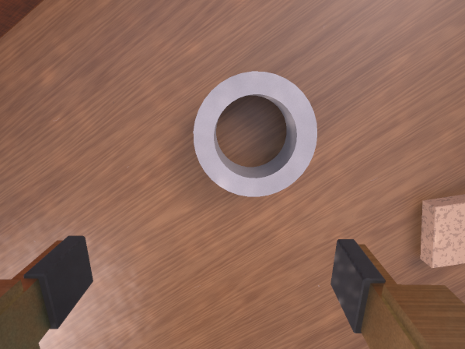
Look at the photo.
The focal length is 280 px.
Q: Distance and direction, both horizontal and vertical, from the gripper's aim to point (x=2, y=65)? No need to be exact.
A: 0.22 metres left / 0.09 metres up
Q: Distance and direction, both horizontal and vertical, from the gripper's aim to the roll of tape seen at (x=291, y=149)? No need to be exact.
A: 0.06 metres right / 0.01 metres up
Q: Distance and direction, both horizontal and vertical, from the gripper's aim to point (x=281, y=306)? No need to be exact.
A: 0.07 metres right / 0.20 metres down
